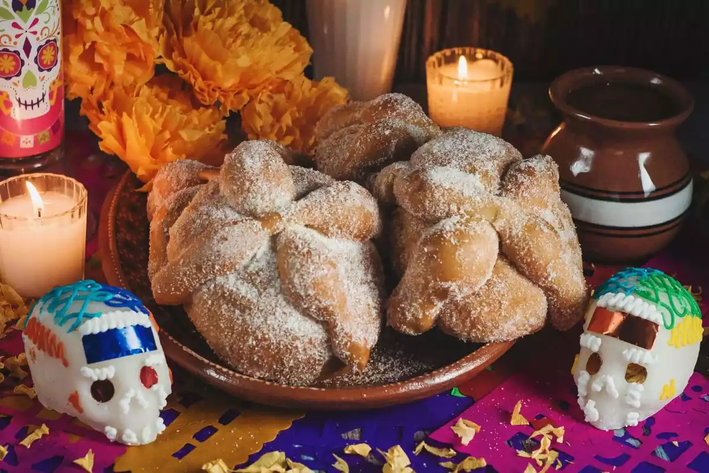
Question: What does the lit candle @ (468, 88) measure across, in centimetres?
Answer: Approximately 7 centimetres.

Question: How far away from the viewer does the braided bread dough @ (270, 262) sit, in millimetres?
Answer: Approximately 668 millimetres.

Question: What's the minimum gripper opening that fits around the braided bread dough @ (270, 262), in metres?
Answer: Approximately 0.15 metres.

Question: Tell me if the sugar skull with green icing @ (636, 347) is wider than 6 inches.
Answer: No.

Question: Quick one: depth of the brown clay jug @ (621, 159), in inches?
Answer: Approximately 31 inches.

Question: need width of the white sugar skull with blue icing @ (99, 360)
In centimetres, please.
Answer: Approximately 7 centimetres.

